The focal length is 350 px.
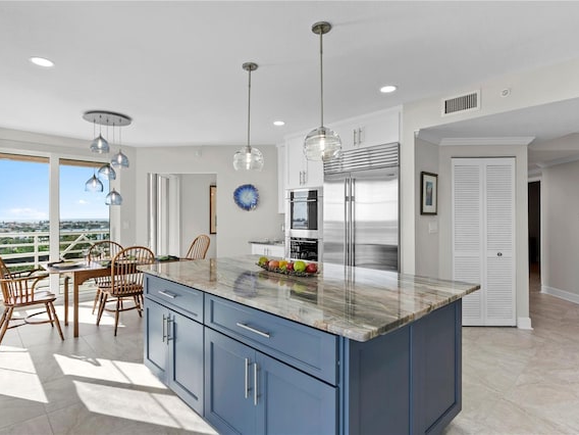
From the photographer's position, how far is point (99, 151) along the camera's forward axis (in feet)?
12.9

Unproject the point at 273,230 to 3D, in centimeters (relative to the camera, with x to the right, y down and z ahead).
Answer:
(-27, 22, 603)

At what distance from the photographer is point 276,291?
6.32ft

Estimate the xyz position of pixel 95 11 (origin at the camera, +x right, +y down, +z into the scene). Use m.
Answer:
(-1.14, -1.21, 2.08)

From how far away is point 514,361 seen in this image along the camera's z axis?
3.13m

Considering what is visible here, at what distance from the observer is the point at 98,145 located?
3.82 metres

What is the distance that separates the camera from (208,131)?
501 cm

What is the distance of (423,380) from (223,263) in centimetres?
177

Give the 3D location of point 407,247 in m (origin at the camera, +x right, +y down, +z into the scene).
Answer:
(1.27, 0.32, 3.78)

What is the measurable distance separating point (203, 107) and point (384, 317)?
128 inches

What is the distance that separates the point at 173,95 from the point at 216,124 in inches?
43.5

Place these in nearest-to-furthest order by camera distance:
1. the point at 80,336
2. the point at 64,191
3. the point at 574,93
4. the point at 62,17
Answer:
the point at 62,17
the point at 574,93
the point at 80,336
the point at 64,191

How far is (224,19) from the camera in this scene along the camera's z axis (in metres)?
2.17

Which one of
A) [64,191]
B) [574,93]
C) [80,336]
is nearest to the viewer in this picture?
[574,93]

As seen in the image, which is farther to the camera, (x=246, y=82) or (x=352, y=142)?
(x=352, y=142)

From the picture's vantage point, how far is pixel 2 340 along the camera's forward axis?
3678 mm

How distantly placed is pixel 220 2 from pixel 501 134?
3.32m

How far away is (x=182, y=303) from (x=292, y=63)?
6.51 feet

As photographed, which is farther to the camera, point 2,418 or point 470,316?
point 470,316

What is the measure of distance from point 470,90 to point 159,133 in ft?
13.1

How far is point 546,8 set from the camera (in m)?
2.06

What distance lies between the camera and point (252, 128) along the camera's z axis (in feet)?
15.7

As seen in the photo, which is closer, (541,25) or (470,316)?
(541,25)
